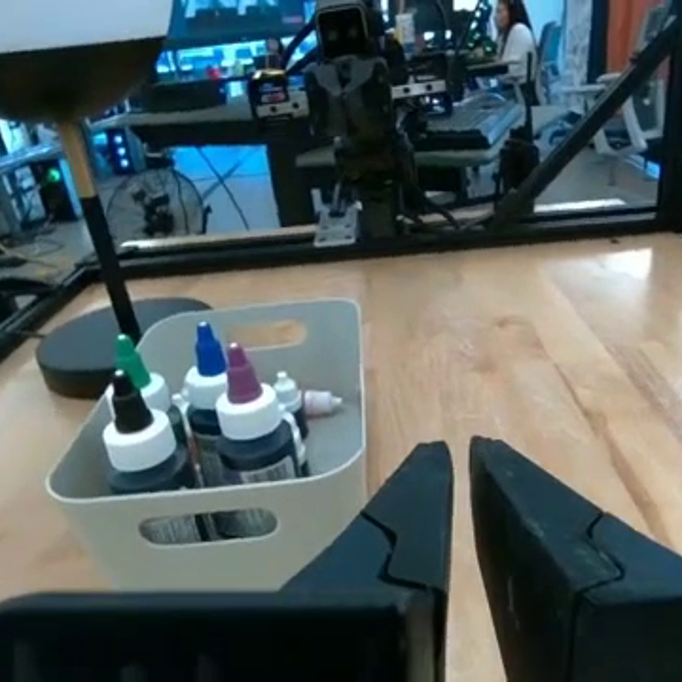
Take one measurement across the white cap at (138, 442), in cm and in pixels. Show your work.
True size ≈ 2.6 cm
Edges: (109, 453), (172, 431)
Size in pixels = √((172 − 109)² + (453 − 431)²) = 67 px
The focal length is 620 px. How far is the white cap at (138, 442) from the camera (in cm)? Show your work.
Depth = focal length × true size ÷ size in pixels = 620 × 2.6 ÷ 67 = 24.1 cm
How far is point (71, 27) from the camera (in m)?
0.382
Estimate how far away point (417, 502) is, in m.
0.078
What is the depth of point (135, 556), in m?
0.265
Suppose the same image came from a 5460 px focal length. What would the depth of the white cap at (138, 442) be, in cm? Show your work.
Depth = focal length × true size ÷ size in pixels = 5460 × 2.6 ÷ 67 = 211.9 cm
